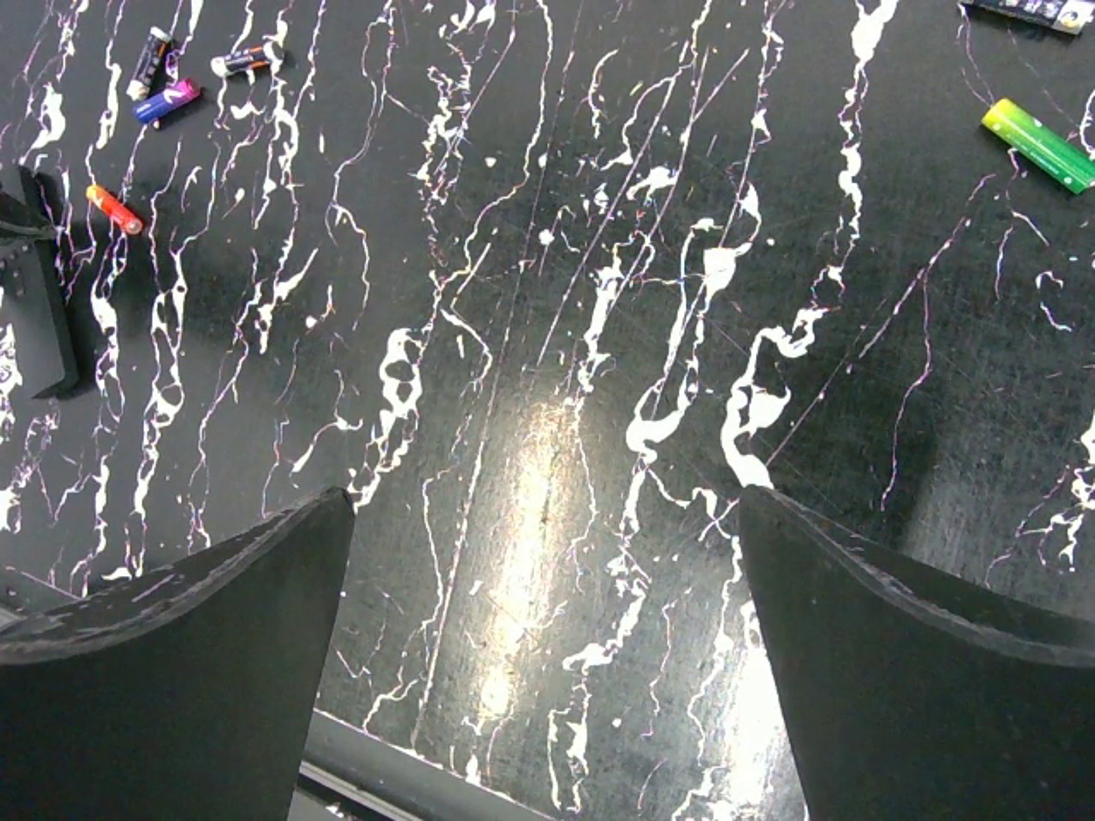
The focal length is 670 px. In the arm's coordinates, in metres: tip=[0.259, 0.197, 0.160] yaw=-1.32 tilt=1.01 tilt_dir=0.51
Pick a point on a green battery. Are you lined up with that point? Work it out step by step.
Green battery: pixel (1039, 144)
Spot straight below the gripper: (679, 490)
Error right in the image ≈ 0.134 m
Error up in the image ≈ 0.123 m
Image right, in the arm's axes = (cos(yaw), sin(yaw)) = (cos(-1.32), sin(-1.32)) = (0.248, -0.969)
Image up, in the arm's axes = (-sin(yaw), cos(yaw)) = (0.969, 0.248)
Move = error right · image right + error up · image up = 0.134 · (0.248, -0.969) + 0.123 · (0.969, 0.248) = (0.152, -0.099) m
Target = tip + move = (0.259, 0.197) + (0.152, -0.099) = (0.411, 0.098) m
Length of the move = √(0.152² + (-0.099)²) = 0.181 m
Lined up (within 0.02 m)? 0.181 ≥ 0.02, so no
